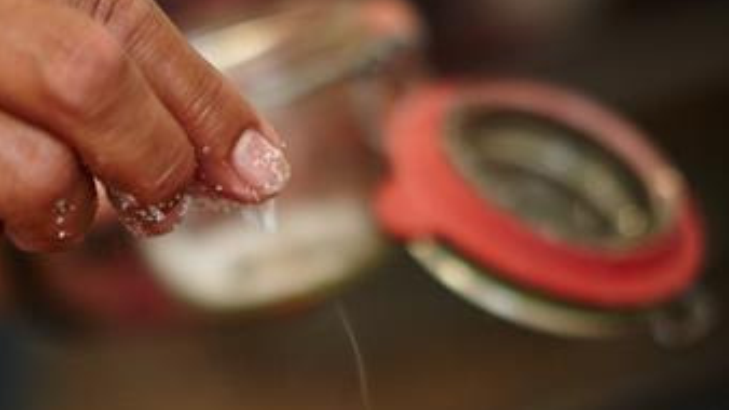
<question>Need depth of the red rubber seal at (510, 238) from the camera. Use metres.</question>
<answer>It's about 0.757 m away.</answer>
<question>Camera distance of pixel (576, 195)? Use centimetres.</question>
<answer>The depth is 83.6 cm.</answer>
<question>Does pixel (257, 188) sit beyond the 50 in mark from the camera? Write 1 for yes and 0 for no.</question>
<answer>0</answer>
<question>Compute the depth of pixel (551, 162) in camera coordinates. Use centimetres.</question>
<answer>The depth is 84.0 cm.</answer>
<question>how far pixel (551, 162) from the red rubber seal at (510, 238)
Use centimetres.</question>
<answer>Approximately 8.9 cm.</answer>
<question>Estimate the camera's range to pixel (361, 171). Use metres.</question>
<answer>The camera is 0.808 m from pixel (361, 171).</answer>
